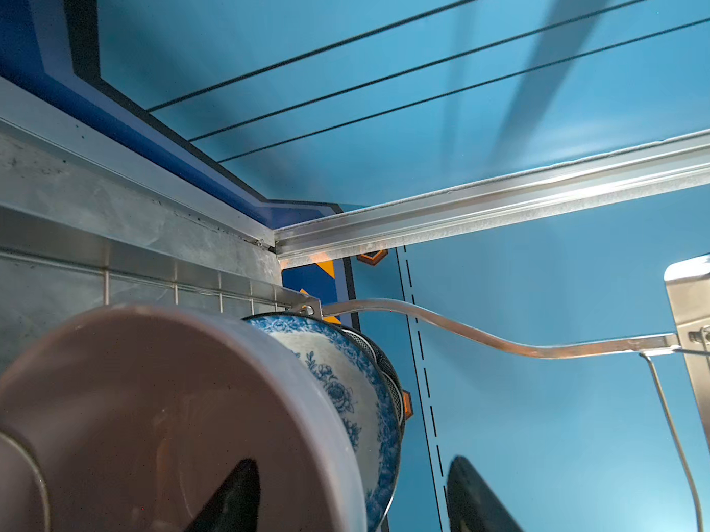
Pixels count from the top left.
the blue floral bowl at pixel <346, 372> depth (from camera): 20 cm
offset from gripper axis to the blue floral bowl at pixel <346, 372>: left: 1 cm and down: 4 cm
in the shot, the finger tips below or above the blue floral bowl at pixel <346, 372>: below
